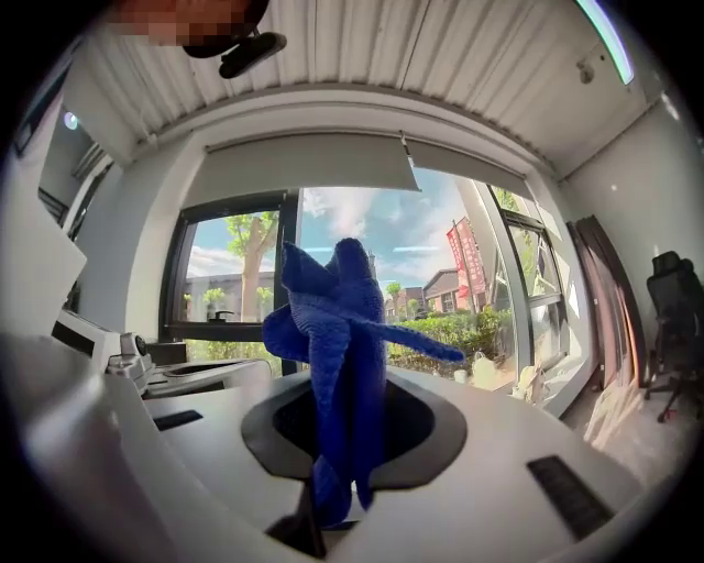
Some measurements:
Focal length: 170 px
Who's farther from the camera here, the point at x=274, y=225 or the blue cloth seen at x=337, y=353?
the point at x=274, y=225
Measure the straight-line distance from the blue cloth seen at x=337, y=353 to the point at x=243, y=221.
1.186 m
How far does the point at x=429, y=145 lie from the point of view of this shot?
1.152 m
